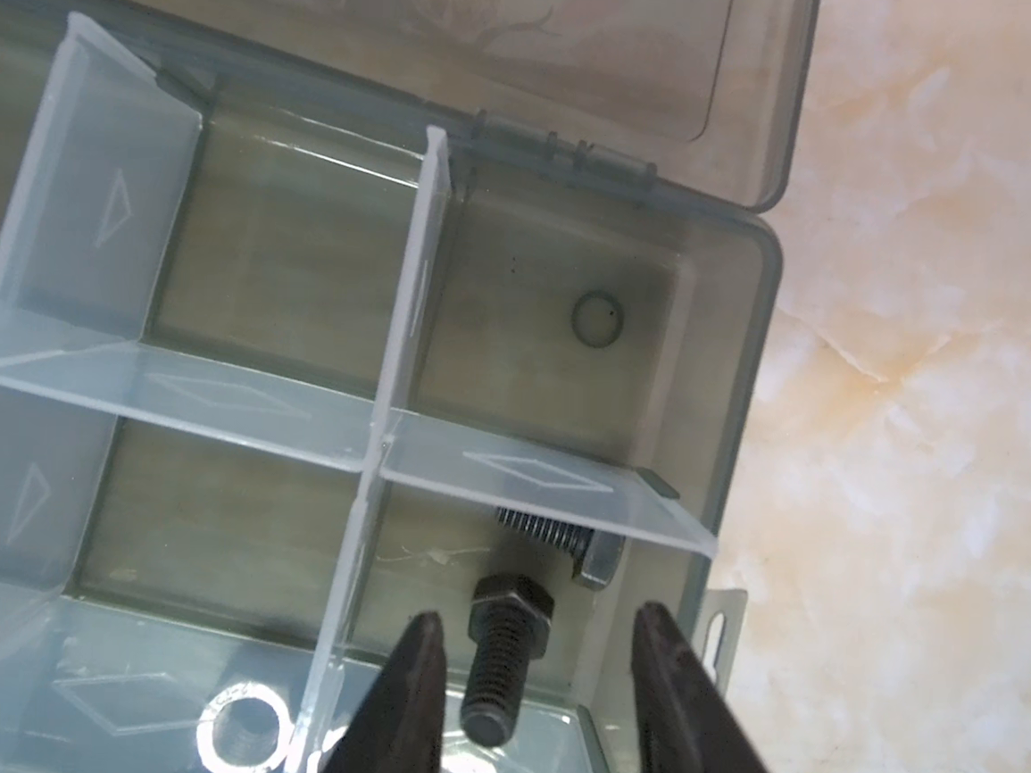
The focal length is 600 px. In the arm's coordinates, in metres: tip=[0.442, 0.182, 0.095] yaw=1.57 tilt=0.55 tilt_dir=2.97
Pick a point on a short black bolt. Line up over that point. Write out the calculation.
Short black bolt: at (511, 601)
Going straight down, the gripper lands at: (520, 529)
Gap right in the image ≈ -0.002 m
Gap up in the image ≈ -0.018 m
Image right, in the arm's axes = (cos(yaw), sin(yaw)) = (cos(1.57), sin(1.57)) = (0.001, 1.000)
Image up, in the arm's axes = (-sin(yaw), cos(yaw)) = (-1.000, 0.001)
Move = gap right × image right + gap up × image up = -0.002 × (0.001, 1.000) + (-0.018) × (-1.000, 0.001) = (0.018, -0.002) m
Target = tip + move = (0.442, 0.182) + (0.018, -0.002) = (0.460, 0.180) m
Length of the move = √(0.018² + (-0.002)²) = 0.018 m
Lined up to begin with (within 0.02 m)? 0.018 < 0.02, so yes
